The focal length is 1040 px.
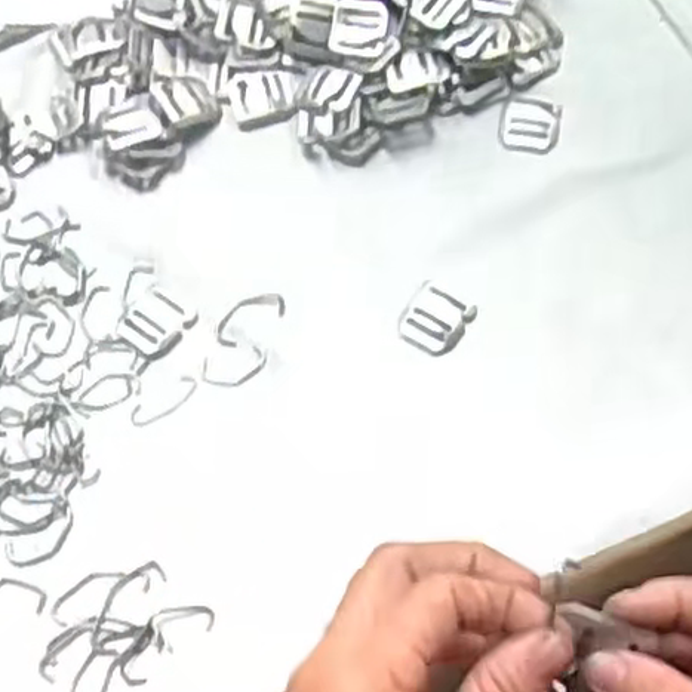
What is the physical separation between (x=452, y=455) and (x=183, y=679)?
0.508 feet

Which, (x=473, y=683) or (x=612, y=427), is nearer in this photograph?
(x=473, y=683)

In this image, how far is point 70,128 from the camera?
0.576 m

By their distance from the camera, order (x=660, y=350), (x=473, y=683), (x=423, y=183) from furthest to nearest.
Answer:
(x=423, y=183) → (x=660, y=350) → (x=473, y=683)

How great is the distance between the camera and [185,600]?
0.460m

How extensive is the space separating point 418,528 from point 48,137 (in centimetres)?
29.6

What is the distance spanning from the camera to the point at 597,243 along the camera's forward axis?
20.44 inches

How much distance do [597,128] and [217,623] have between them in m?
0.320

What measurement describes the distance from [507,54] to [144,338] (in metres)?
0.245

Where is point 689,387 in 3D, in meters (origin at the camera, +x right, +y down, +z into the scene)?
(0.163, 0.020, 0.486)

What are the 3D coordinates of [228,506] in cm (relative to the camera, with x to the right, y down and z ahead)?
(-5.4, 7.3, 47.9)

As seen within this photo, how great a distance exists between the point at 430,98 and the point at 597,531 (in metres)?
0.248

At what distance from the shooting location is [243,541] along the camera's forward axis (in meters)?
0.472

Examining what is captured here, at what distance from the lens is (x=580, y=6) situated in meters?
0.596

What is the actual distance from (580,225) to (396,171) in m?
0.102

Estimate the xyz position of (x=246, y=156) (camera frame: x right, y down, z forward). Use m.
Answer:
(-0.054, -0.103, 0.569)

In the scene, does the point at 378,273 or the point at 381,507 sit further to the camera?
the point at 378,273

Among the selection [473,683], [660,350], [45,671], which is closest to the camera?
[473,683]

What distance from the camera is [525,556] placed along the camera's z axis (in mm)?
458

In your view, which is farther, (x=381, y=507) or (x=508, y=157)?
(x=508, y=157)

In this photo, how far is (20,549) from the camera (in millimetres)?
475

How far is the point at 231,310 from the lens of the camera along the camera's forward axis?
0.522m

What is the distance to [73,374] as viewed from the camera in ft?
1.680
